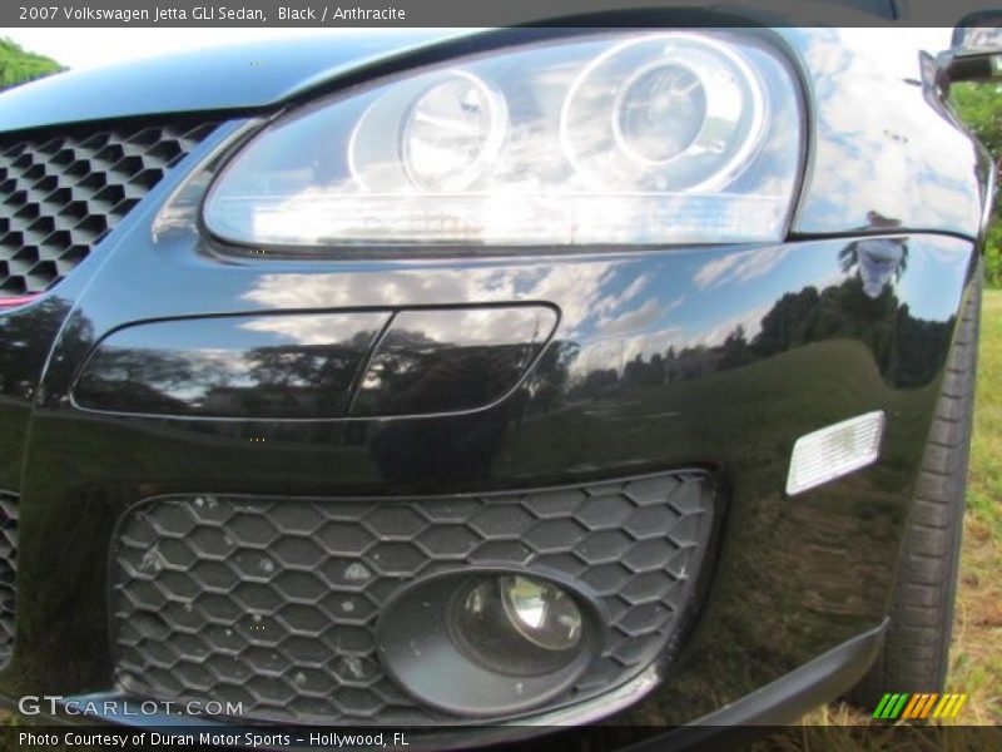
**Estimate how far from the lens the headlight lens seen at x=535, y=152 is. (in centimeters)**
Approximately 104.6cm.

**Does the width of the round fog lamp lens seen at x=519, y=624 exceed 6cm?**
Yep.

**Find the true width of the halo ring in headlight seen at x=698, y=146. (in centimeters)**
Approximately 15.3cm.

**Tell me the distance from the viewpoint to the fog light housing seen at x=490, y=641. (in centimeters)**
Approximately 105.9cm.

